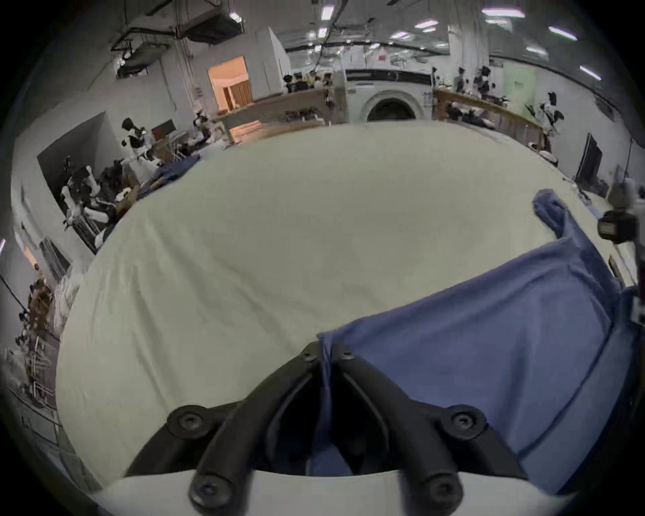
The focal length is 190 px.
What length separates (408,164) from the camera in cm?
32.3

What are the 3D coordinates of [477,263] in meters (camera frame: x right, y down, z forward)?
(0.152, 0.005, 0.148)

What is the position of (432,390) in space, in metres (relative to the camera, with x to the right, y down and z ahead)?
(0.071, 0.085, 0.092)

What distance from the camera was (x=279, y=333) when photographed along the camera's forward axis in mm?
152

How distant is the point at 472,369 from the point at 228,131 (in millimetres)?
1687

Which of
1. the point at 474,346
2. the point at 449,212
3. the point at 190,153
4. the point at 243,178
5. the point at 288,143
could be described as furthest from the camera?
the point at 190,153

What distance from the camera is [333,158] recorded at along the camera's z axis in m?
0.376

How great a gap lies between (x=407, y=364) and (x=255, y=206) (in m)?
0.284

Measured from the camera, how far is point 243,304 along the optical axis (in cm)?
17.3

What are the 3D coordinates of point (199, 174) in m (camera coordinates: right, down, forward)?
(-0.394, -0.269, 0.492)

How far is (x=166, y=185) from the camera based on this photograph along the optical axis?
0.515 metres

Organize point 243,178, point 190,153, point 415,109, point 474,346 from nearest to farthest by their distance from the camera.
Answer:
point 474,346, point 243,178, point 415,109, point 190,153

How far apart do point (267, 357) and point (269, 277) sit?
0.263 feet

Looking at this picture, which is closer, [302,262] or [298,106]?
[302,262]

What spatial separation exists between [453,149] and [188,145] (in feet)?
12.470

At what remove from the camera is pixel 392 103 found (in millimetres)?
897

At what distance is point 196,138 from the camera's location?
2.391 m

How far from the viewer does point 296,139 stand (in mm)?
549

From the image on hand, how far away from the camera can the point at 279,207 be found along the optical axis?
271 mm

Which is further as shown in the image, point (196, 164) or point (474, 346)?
point (196, 164)

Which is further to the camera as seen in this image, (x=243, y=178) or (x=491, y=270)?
(x=243, y=178)

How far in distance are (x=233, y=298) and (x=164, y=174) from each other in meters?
0.758

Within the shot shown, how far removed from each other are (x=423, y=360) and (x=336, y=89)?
135.1 cm
